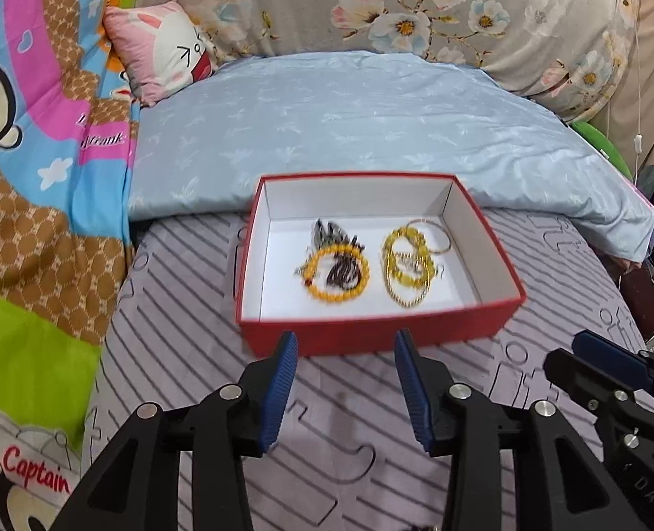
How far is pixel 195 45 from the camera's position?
645 mm

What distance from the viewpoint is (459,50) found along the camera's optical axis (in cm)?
79.5

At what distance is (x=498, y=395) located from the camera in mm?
206

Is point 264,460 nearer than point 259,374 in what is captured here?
No

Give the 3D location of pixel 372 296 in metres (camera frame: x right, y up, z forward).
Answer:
(0.044, -0.030, 0.280)

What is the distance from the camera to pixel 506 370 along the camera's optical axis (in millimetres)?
221

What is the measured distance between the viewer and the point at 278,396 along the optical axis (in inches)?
3.47

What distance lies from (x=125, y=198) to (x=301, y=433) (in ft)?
1.180

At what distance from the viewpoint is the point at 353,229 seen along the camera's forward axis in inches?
13.42

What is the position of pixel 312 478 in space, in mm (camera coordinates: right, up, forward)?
(-13, -157, 173)

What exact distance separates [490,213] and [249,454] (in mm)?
411

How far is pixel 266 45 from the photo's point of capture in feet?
2.604

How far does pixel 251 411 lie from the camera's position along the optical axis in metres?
0.074

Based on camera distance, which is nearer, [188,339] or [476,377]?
[476,377]

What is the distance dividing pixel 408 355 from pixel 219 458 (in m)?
0.071

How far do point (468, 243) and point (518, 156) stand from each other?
0.312 m

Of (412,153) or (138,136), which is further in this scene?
(138,136)

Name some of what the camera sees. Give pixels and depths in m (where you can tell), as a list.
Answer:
- striped bed sheet (534, 284): 0.284 m
- red box (378, 327): 0.202 m
- orange bead bracelet (337, 279)
